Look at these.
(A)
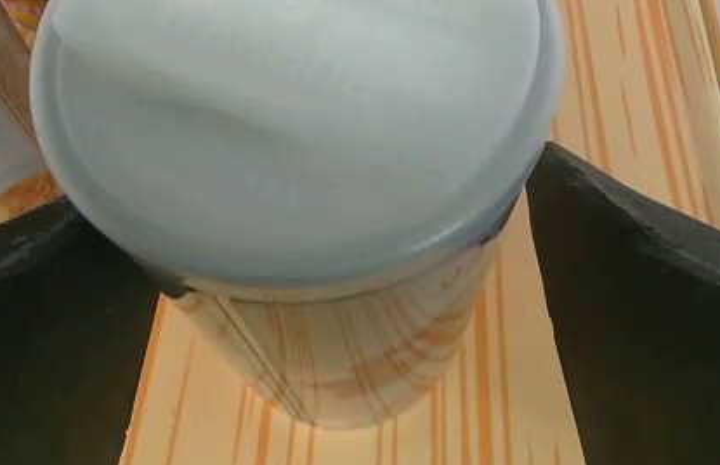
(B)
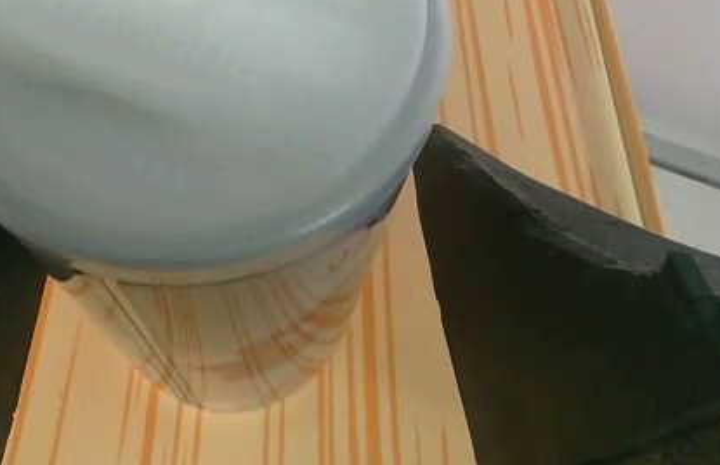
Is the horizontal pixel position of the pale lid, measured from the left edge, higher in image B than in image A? no
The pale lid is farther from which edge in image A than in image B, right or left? left
